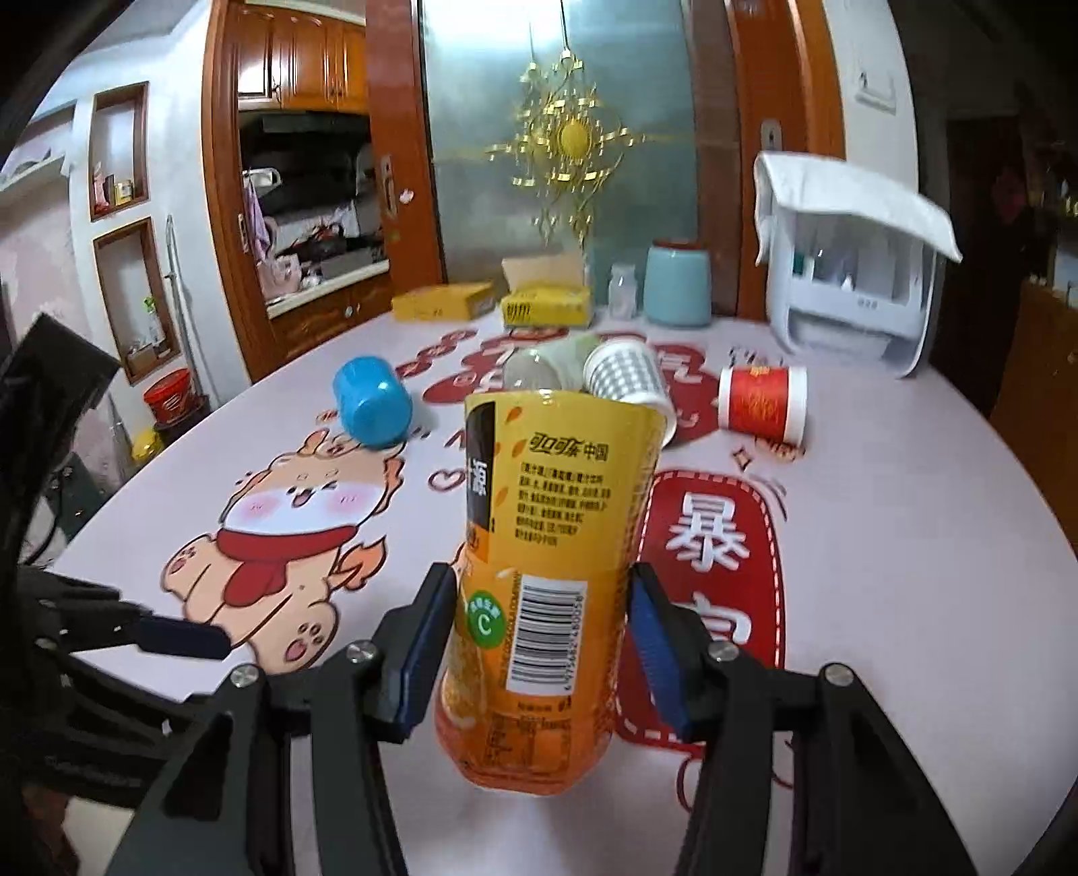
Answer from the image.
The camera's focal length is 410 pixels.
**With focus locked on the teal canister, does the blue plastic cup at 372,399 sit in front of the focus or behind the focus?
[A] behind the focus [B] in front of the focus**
[B]

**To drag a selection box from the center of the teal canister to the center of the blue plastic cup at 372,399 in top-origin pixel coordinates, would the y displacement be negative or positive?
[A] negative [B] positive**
[B]

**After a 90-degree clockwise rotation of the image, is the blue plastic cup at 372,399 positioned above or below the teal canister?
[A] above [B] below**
[A]

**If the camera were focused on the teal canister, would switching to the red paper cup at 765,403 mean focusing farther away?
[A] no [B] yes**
[A]

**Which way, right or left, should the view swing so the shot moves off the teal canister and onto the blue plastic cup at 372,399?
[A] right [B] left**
[B]

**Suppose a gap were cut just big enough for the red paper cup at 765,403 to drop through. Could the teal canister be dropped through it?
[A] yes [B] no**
[B]

